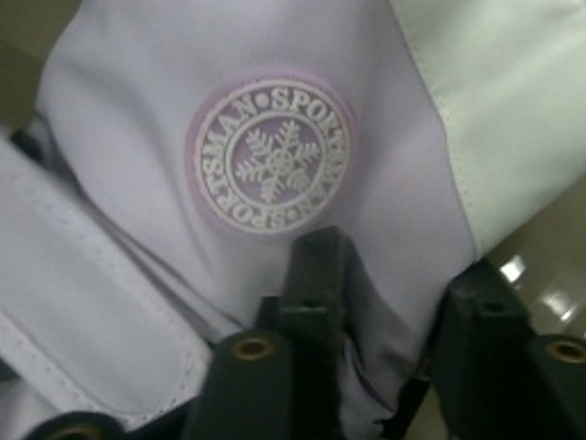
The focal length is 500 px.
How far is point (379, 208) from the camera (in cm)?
8.7
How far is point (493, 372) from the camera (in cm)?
7.4
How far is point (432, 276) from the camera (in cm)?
8.6
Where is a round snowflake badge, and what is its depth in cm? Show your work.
Location: (272, 156)
Endpoints: (214, 212), (327, 99)
Size in pixels = √((327 - 214)² + (212 - 99)²) = 160 px
Actual size ≈ 2.7 cm
Distance = focal length × actual size / size in pixels = 500 × 2.7 / 160 = 8.4 cm
